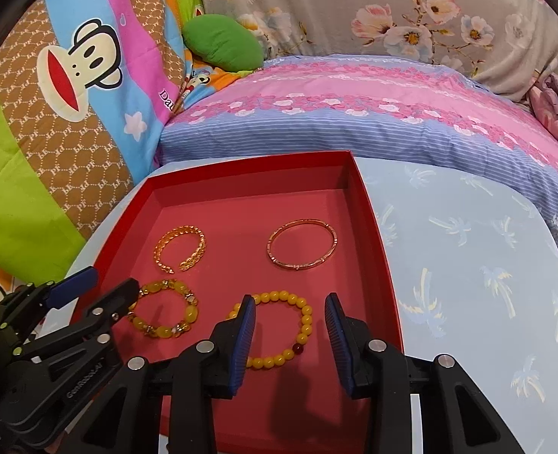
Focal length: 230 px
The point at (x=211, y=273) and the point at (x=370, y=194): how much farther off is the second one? Approx. 4.1 centimetres.
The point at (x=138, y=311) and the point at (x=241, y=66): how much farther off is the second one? Approx. 51.7 centimetres.
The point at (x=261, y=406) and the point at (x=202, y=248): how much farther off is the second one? Approx. 10.0 centimetres.
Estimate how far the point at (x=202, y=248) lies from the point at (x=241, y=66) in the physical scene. Approx. 77.2 centimetres.
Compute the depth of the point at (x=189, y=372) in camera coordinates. Approx. 6.1 centimetres.
